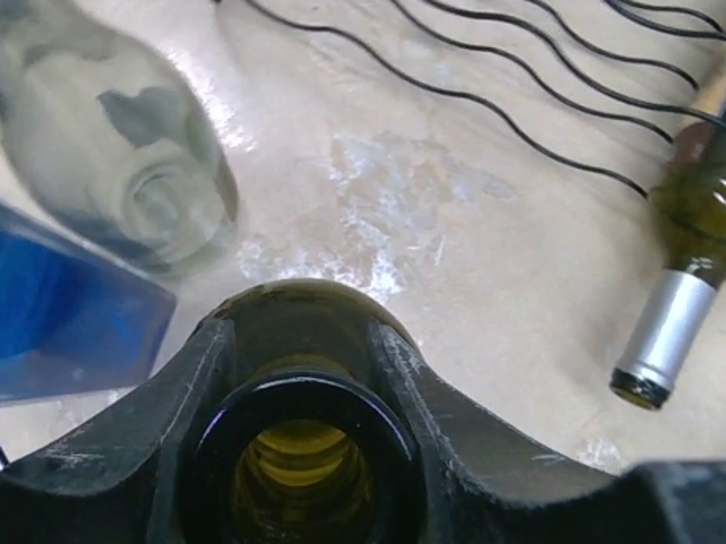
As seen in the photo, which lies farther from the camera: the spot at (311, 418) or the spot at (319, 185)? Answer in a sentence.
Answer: Looking at the spot at (311, 418) and the spot at (319, 185), the one further back is the spot at (319, 185).
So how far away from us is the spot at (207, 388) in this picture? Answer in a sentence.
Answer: The estimated depth of the spot at (207, 388) from the camera is 103mm.
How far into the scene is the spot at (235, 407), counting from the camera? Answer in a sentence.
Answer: The camera is separated from the spot at (235, 407) by 91mm.
